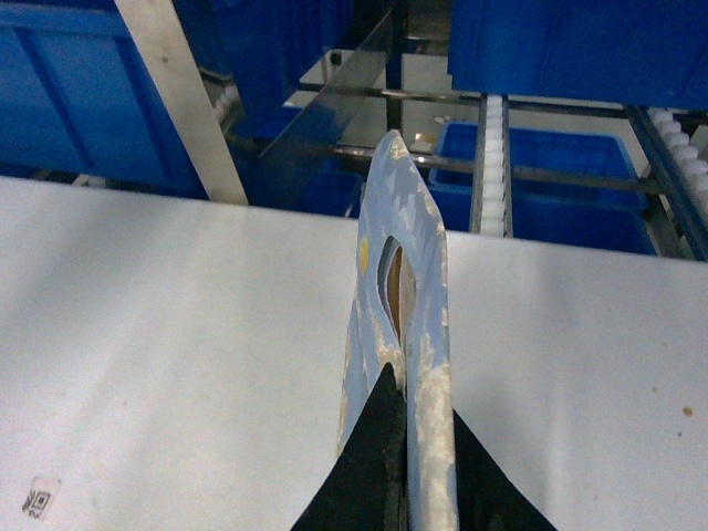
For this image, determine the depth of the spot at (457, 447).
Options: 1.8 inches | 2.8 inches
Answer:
2.8 inches
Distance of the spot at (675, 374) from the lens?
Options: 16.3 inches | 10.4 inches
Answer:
10.4 inches
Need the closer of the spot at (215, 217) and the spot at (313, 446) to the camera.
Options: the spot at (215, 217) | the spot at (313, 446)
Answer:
the spot at (313, 446)
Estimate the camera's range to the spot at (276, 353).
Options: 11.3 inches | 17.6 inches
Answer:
11.3 inches
